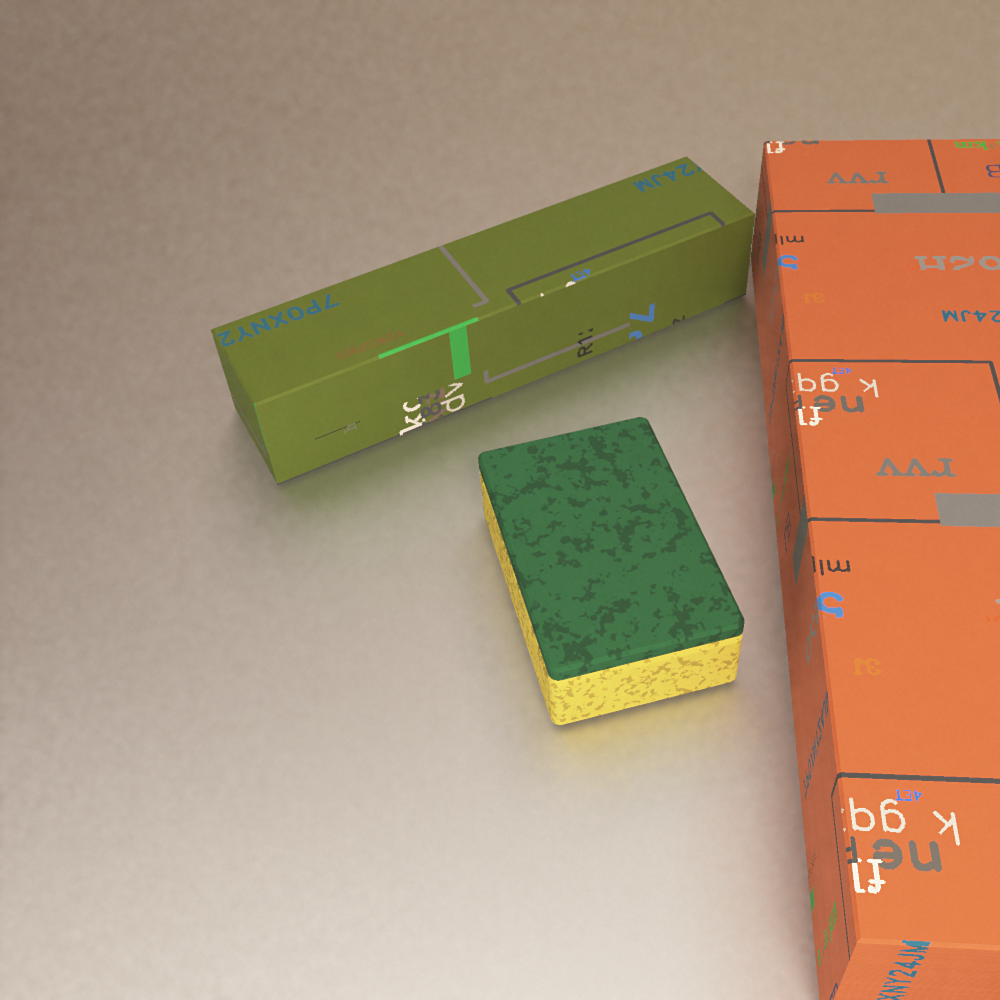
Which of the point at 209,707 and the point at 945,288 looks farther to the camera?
the point at 945,288

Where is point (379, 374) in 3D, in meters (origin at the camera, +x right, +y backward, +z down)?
(-0.041, -0.412, -0.043)

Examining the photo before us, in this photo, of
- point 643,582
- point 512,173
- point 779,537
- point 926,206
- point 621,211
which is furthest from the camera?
point 512,173

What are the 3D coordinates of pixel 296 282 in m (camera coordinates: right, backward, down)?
(-0.084, -0.501, -0.090)

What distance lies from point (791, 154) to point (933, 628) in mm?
213

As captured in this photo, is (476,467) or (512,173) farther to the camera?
(512,173)

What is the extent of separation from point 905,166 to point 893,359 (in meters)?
0.10

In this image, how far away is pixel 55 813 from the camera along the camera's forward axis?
1.131 ft

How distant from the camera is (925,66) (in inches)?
22.94

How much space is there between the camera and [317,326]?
16.51 inches

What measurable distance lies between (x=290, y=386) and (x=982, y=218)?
241mm

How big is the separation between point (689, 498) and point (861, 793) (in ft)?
0.49

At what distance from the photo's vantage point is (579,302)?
1.428 feet

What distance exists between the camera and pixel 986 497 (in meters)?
0.33

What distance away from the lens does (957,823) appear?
0.27 metres

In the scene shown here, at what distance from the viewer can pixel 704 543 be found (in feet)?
1.17

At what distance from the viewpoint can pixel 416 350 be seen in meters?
0.41

